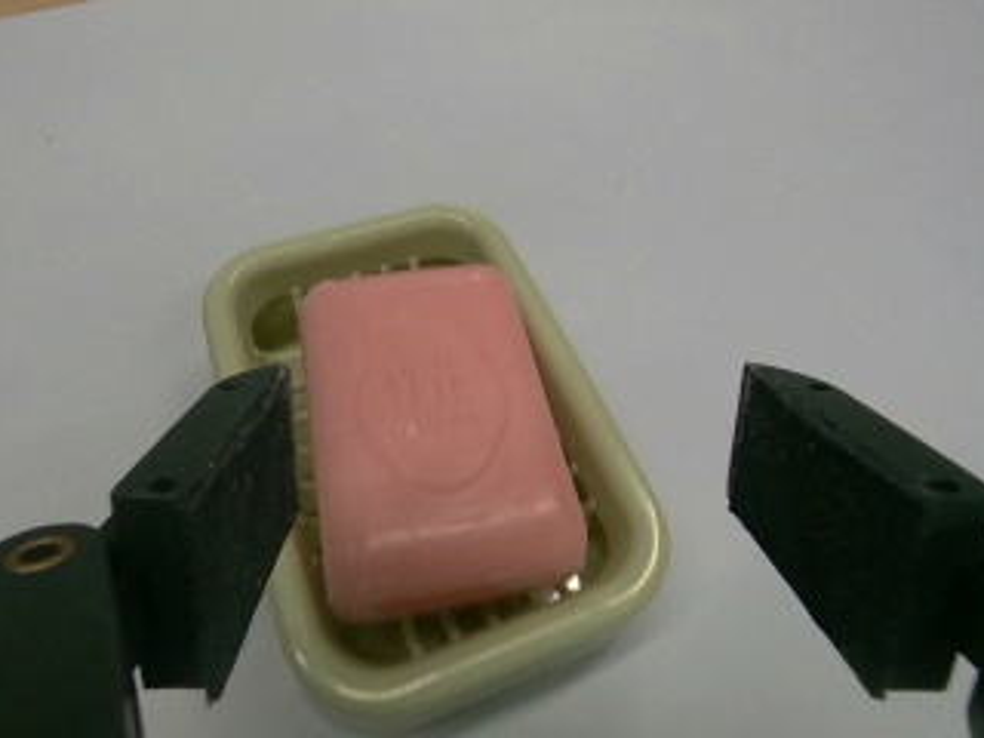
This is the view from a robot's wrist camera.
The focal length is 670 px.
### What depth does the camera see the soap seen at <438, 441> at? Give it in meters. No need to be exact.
0.14 m

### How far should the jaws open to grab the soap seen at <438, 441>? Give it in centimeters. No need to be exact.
5 cm

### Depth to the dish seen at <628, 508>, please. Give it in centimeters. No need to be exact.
15 cm

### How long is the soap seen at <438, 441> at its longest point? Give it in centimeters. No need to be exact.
8 cm

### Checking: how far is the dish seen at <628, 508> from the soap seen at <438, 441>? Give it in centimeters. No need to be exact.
5 cm

